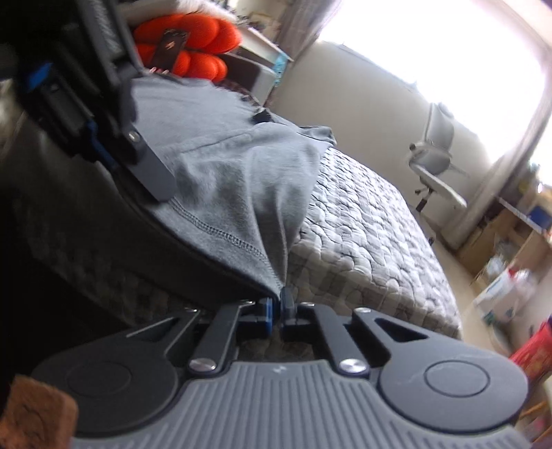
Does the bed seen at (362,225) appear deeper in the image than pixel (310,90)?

no

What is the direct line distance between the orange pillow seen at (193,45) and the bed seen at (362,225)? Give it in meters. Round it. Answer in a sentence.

Between the orange pillow seen at (193,45) and the bed seen at (362,225), the distance is 0.75 m.

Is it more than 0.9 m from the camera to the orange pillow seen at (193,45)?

no

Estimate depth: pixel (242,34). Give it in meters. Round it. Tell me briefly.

Pixel (242,34) lies at roughly 1.16 m from the camera.

